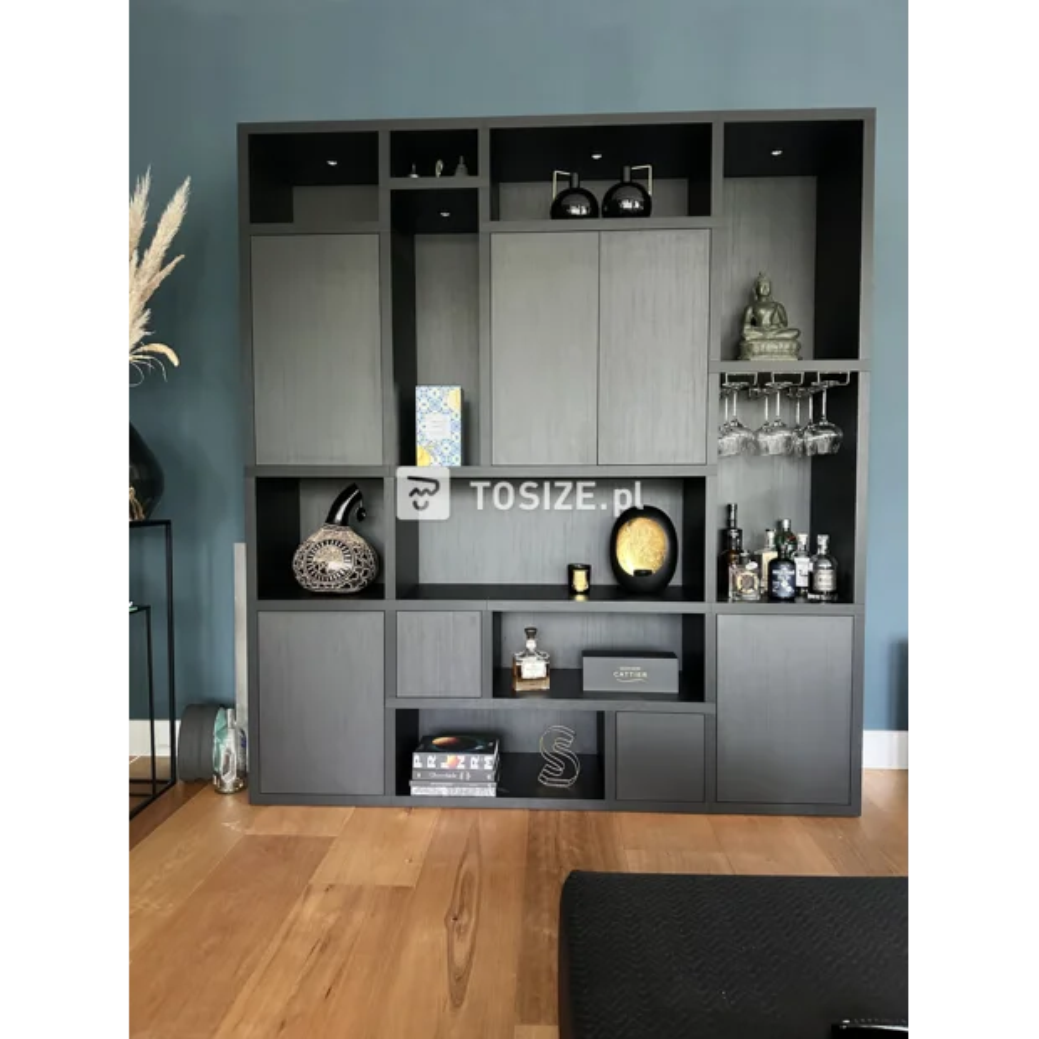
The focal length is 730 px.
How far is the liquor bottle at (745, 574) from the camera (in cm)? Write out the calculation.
Opposite edges: (745, 552), (745, 601)
True size ~ 16.5 cm
Apparent size = 601 - 552 = 49 px
Distance = focal length * true size / apparent size = 730 * 16.5 / 49 = 245.8 cm
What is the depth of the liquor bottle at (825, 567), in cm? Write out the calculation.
Opposite edges: (824, 534), (824, 601)
True size ~ 22.3 cm
Apparent size = 601 - 534 = 67 px
Distance = focal length * true size / apparent size = 730 * 22.3 / 67 = 243.0 cm
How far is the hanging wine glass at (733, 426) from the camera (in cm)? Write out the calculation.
Opposite edges: (735, 381), (735, 456)
True size ~ 24.9 cm
Apparent size = 456 - 381 = 75 px
Distance = focal length * true size / apparent size = 730 * 24.9 / 75 = 242.4 cm
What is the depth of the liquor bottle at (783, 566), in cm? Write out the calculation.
Opposite edges: (777, 538), (777, 601)
True size ~ 20.8 cm
Apparent size = 601 - 538 = 63 px
Distance = focal length * true size / apparent size = 730 * 20.8 / 63 = 241.0 cm
